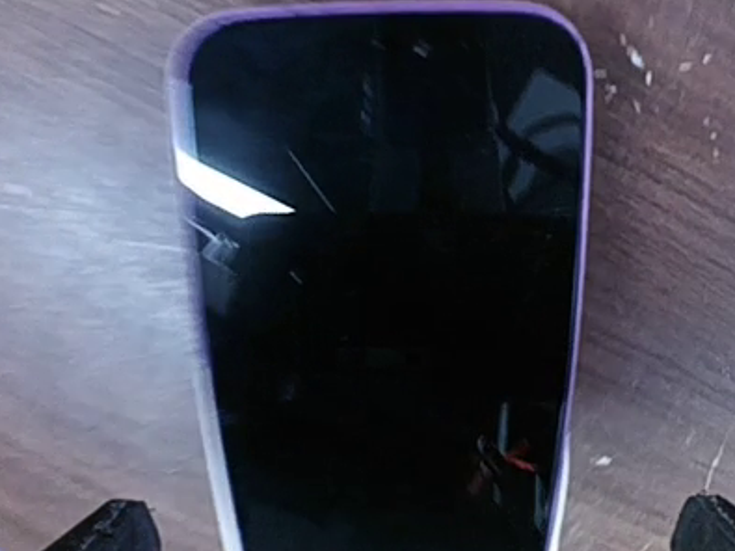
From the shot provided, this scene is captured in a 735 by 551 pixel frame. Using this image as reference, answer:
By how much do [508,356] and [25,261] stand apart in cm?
11.3

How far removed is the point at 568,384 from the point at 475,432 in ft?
0.07

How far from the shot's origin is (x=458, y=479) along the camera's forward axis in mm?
133

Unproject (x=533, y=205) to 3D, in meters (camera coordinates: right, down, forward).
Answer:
(0.032, -0.013, 0.118)

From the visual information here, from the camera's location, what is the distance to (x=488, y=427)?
0.13 m

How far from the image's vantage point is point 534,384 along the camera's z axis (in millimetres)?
127

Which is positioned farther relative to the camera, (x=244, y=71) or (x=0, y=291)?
(x=0, y=291)

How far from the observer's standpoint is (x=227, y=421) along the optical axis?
13.4 cm

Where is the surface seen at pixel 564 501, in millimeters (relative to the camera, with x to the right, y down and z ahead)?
(47, 56, 143)

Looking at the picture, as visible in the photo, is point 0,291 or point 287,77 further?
point 0,291

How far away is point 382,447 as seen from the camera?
13.2 cm

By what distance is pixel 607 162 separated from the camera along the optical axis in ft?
0.40

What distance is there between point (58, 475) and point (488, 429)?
11.3 cm

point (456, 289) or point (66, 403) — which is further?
point (66, 403)

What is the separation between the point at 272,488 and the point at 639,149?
10.9 cm

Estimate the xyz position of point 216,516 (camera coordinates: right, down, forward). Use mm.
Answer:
(-38, 61, 150)

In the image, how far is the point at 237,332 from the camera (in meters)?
0.13

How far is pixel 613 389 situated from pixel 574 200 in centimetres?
4.7

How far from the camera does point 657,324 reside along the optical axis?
0.13m

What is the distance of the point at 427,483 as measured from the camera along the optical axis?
134 mm

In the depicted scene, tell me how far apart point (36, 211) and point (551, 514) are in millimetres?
138
